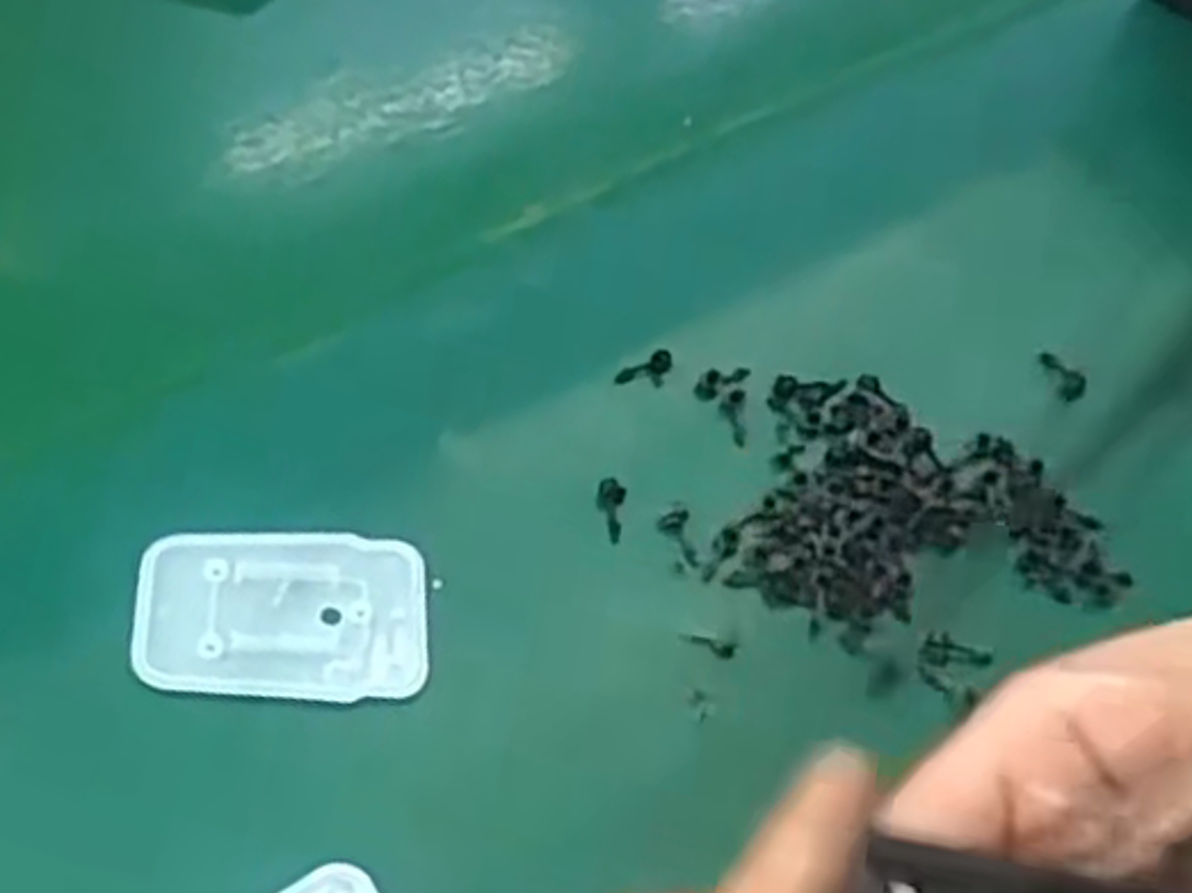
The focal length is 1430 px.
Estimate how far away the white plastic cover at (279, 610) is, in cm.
34.9
